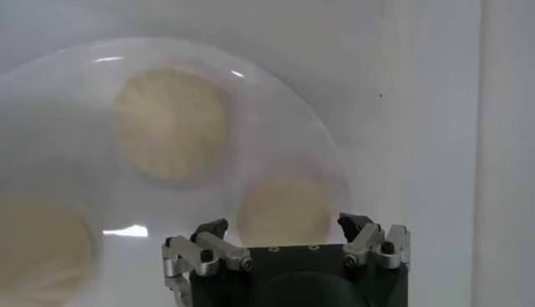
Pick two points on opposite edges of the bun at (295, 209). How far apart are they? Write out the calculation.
True size ≈ 8.5 cm
Opposite edges: (239, 212), (332, 208)
Apparent size = √((332 − 239)² + (212 − 208)²) = 93 px
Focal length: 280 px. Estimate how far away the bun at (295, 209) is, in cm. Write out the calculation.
Depth = focal length × true size / apparent size = 280 × 8.5 / 93 = 25.6 cm
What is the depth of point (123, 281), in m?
0.194
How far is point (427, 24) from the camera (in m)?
0.302
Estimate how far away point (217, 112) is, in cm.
21.6
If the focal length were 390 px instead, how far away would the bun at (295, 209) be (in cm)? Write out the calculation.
Depth = focal length × true size / apparent size = 390 × 8.5 / 93 = 35.6 cm
